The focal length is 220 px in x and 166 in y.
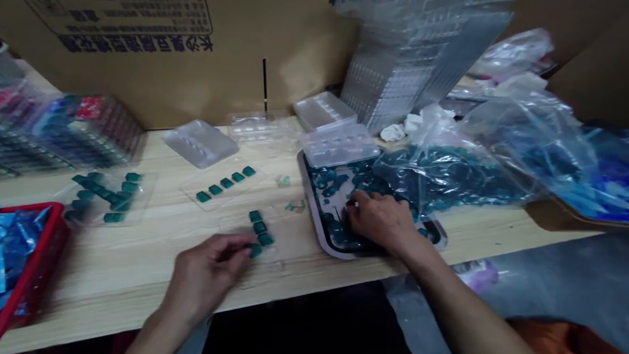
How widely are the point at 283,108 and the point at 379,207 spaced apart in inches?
15.95

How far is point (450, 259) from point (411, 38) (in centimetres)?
46.0

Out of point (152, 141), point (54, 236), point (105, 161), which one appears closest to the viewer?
point (54, 236)

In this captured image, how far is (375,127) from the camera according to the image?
1.796ft

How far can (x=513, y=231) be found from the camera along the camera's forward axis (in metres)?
0.439

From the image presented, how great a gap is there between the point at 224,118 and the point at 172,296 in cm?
47.3

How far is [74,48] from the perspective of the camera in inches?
12.18

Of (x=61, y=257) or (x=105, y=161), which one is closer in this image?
(x=61, y=257)

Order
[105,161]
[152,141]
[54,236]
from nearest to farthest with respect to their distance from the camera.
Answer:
[54,236] < [105,161] < [152,141]

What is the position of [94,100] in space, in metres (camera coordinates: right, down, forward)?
(-0.421, -0.195, 0.374)

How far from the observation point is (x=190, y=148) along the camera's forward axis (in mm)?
462

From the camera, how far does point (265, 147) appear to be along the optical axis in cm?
50.8

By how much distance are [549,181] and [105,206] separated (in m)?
0.778

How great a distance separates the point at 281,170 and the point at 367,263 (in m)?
0.274

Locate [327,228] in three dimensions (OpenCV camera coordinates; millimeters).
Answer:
(20, 114, 384)

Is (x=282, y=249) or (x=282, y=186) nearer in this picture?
(x=282, y=249)

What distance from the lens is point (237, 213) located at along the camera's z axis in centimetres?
39.0

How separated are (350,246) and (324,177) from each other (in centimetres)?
18.0

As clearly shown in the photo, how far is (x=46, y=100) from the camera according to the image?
35.2 cm

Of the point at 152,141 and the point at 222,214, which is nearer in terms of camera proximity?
the point at 222,214

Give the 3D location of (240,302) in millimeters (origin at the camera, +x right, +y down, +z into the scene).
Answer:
(-102, 228, 296)

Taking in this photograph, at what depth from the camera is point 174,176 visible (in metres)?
0.428

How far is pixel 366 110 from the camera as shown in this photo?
0.515 m
